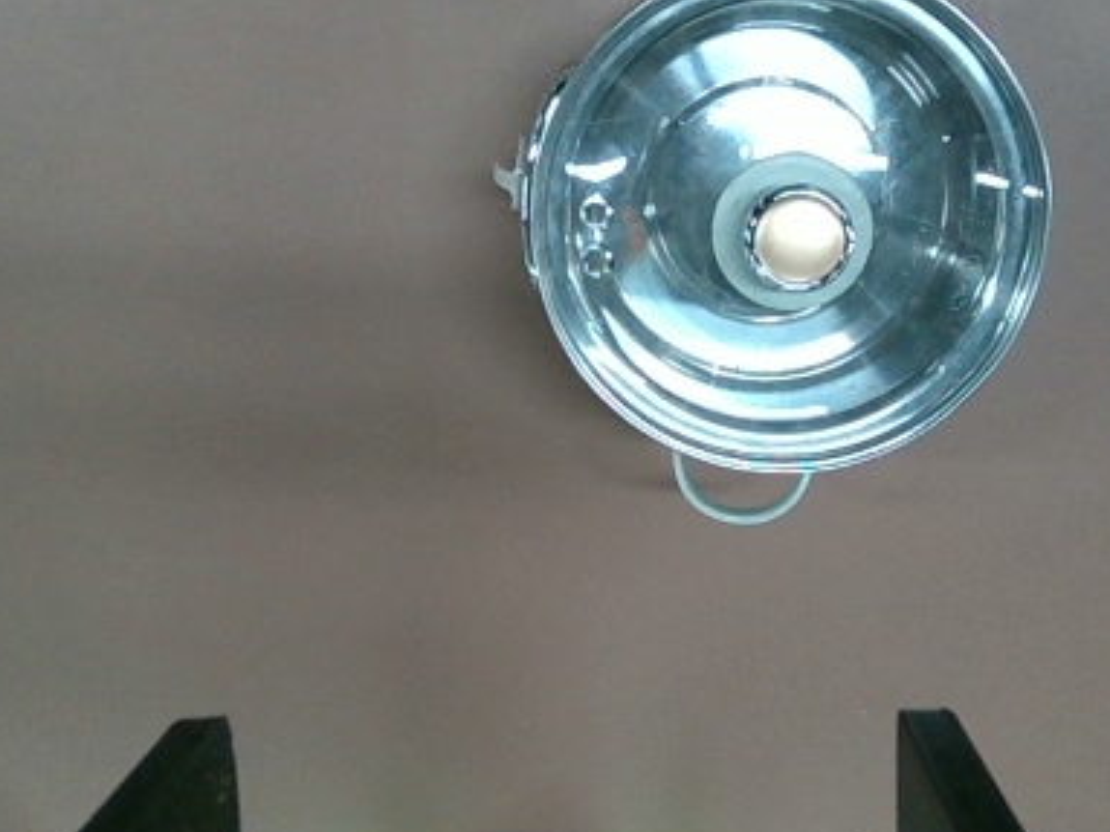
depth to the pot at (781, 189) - 48.0 cm
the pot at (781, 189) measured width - 24.7 cm
